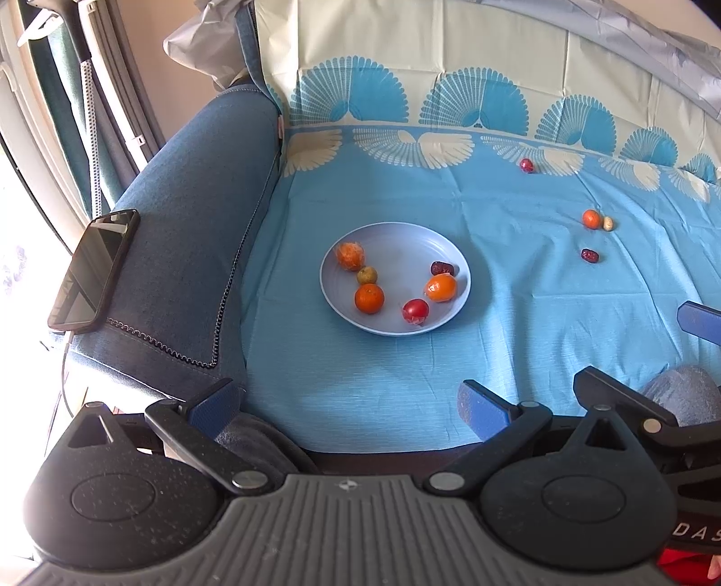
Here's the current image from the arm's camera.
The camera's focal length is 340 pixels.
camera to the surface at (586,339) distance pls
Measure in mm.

about 369 mm

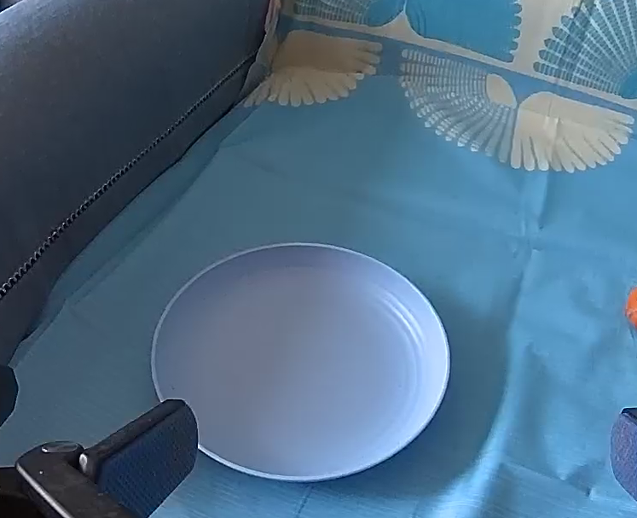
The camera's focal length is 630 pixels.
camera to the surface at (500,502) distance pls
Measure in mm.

about 354 mm

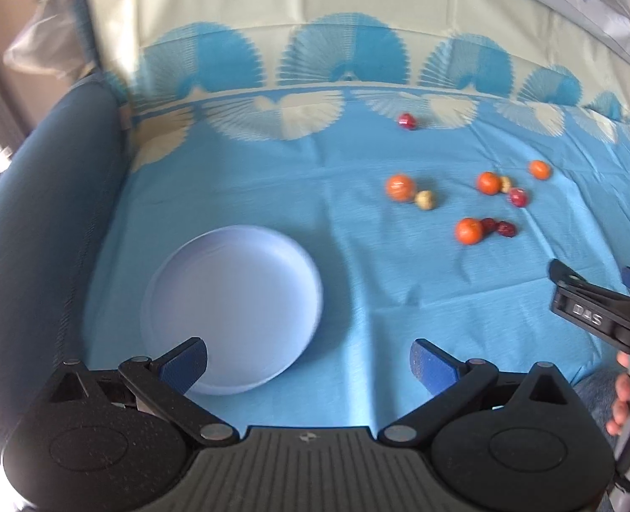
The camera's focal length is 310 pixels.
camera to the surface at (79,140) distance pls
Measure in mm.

about 370 mm

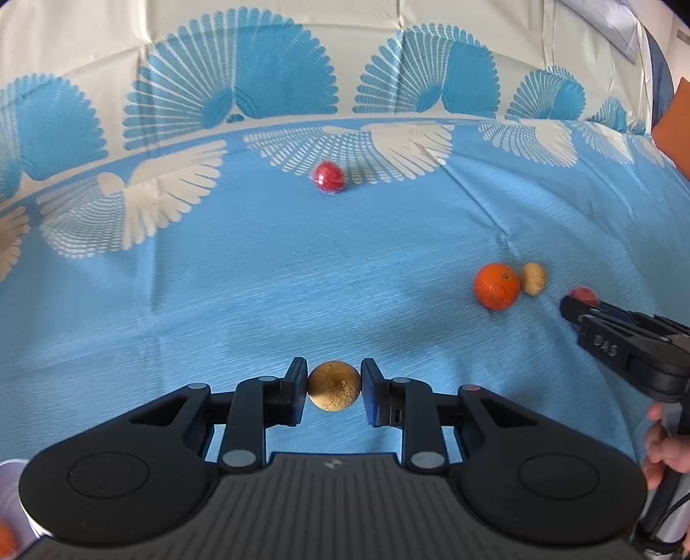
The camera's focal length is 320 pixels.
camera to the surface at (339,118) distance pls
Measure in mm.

about 389 mm

